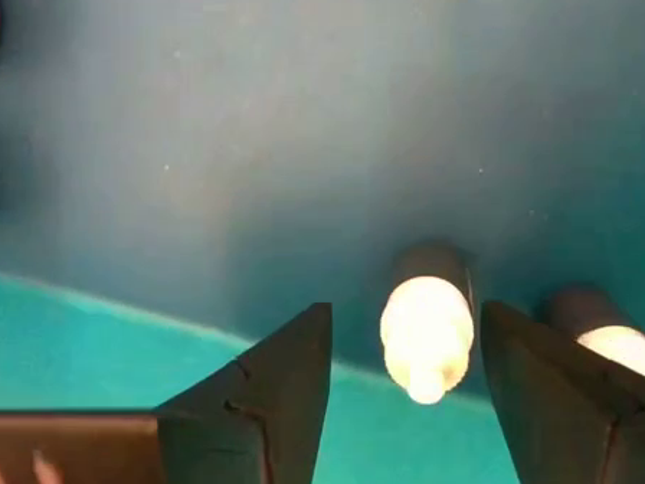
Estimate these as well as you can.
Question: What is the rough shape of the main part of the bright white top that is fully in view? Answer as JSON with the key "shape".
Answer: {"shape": "oval"}

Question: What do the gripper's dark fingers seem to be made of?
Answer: Plastic

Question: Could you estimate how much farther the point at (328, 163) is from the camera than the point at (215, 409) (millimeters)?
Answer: 53

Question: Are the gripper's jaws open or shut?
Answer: Open

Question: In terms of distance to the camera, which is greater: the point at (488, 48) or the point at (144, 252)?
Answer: point at (144, 252)

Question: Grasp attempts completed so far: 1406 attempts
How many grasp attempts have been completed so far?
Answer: 1406 attempts

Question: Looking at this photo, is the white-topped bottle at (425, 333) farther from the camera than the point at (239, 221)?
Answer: nope

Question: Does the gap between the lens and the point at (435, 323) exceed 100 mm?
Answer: nope

